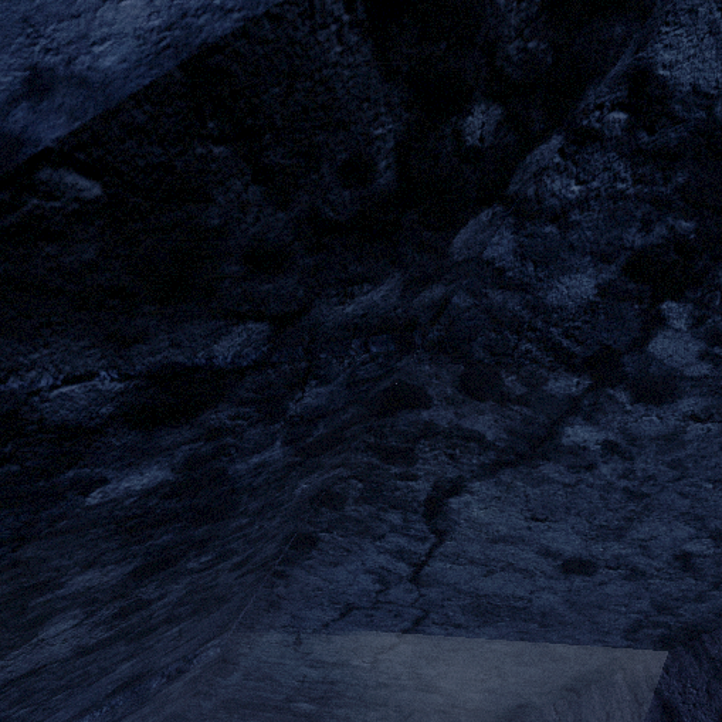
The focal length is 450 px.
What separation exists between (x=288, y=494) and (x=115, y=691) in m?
1.67

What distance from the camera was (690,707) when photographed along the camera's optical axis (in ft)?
8.02

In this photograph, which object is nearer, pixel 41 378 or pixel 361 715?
pixel 41 378

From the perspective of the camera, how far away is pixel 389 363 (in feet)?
4.50

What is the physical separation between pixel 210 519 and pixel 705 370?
1.64 m

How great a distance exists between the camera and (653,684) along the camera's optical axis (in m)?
2.66

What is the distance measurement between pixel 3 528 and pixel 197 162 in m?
0.88

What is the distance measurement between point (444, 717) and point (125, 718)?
7.80 ft

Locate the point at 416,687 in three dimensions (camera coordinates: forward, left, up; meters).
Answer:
(3.12, -0.40, -2.35)

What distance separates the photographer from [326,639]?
8.84 feet

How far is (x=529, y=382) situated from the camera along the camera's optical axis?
4.87 feet

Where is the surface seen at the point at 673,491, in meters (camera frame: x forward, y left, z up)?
(1.81, -1.25, -0.53)

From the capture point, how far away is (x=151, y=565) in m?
1.41

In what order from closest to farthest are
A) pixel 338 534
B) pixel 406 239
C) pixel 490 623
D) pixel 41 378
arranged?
pixel 41 378
pixel 406 239
pixel 338 534
pixel 490 623

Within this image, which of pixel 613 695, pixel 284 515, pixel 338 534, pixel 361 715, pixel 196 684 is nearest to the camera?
pixel 284 515

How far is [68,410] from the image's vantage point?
32.3 inches

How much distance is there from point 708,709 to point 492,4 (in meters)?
3.37

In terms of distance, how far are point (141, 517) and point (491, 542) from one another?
1521 millimetres

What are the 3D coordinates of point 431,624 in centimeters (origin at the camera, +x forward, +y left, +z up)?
(255, -41, -154)

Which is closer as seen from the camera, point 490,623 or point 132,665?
point 132,665

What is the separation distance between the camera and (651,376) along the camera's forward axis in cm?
147

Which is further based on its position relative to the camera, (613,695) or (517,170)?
(613,695)

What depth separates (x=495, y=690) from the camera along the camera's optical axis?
10.2 feet
